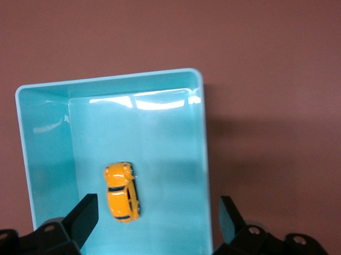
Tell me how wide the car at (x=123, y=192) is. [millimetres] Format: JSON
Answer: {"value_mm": 49}
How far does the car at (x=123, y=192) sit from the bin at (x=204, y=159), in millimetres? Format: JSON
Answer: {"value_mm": 147}
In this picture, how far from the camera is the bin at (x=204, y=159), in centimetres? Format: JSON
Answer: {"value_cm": 28.6}
